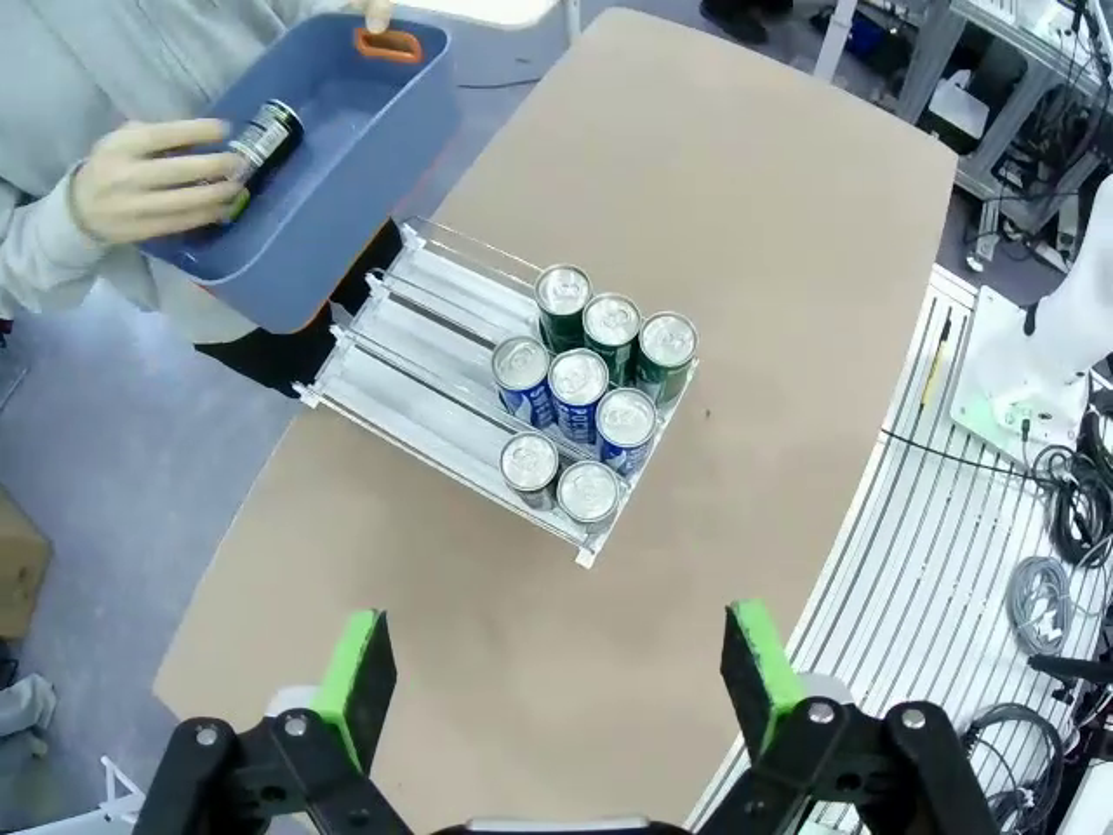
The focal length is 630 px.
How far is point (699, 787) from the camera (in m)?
0.553
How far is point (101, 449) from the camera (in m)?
1.653
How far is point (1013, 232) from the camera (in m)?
1.632
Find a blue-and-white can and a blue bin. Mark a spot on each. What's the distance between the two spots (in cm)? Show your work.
Blue-and-white can: at (519, 360), depth ≈ 54.0 cm
Blue bin: at (379, 117), depth ≈ 40.6 cm
Gap in the image plane ≈ 19.3 cm
Depth gap = 54.0 − 40.6 = 13.4 cm
Distance = √(gap in the image plane² + depth gap²) = √(19.3² + 13.4²) = 23.5 cm
